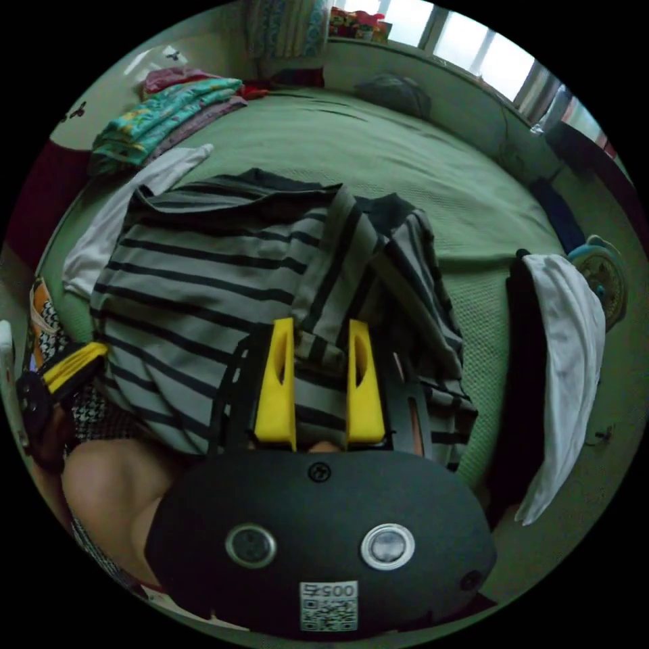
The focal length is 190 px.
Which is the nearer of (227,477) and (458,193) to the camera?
(227,477)

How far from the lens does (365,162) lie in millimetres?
264

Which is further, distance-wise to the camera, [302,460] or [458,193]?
[458,193]

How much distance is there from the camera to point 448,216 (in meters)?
0.258

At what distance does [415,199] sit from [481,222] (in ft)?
0.533

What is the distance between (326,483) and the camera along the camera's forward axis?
0.042 meters

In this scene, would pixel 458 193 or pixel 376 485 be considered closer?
pixel 376 485

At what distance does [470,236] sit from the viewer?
0.249m

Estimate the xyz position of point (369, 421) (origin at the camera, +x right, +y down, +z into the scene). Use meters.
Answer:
(0.016, 0.035, 0.064)

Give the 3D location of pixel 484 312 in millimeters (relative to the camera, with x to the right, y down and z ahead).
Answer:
(221, -22, 207)

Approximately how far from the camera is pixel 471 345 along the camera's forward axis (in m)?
0.196

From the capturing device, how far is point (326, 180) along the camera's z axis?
0.235 metres

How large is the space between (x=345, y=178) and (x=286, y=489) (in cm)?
34.9

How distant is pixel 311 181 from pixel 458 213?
0.888 feet

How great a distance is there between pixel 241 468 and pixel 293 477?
1.6cm

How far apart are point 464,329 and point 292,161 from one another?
36.4cm

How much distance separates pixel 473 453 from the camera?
15.8 cm

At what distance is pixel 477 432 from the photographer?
16.6cm

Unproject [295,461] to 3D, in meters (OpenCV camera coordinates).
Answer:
(-0.009, 0.039, 0.047)

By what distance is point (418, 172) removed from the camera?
27.8 centimetres

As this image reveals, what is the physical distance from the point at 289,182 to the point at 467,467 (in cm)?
44.7
